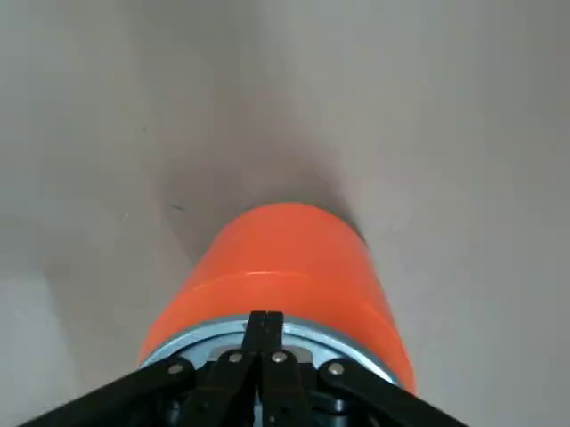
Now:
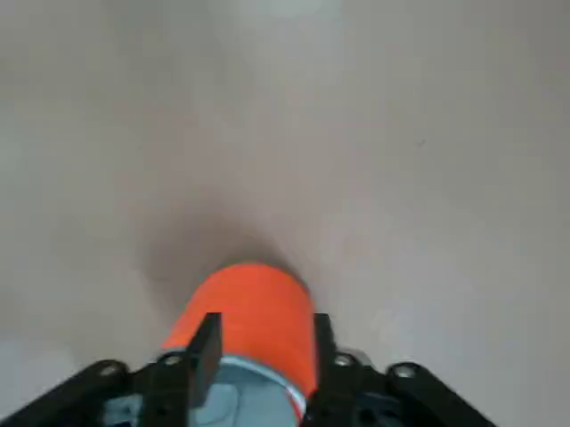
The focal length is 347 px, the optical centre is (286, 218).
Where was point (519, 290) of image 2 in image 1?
out of view
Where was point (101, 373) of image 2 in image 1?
on the gripper
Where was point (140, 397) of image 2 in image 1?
on the gripper
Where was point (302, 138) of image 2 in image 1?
[435, 20]
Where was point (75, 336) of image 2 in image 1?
[53, 250]
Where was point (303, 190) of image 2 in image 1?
[413, 103]
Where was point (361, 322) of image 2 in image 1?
[439, 304]
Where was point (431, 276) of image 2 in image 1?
[553, 261]
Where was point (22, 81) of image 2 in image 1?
out of view
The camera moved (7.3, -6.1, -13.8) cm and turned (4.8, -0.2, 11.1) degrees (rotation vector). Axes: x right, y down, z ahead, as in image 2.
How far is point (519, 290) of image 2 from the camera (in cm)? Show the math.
In image 1: out of view, so can't triangulate
Depth by eye: about 47.7 cm
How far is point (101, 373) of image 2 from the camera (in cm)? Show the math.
In image 1: it moves with the camera, so can't triangulate
Depth by eye: about 10.1 cm
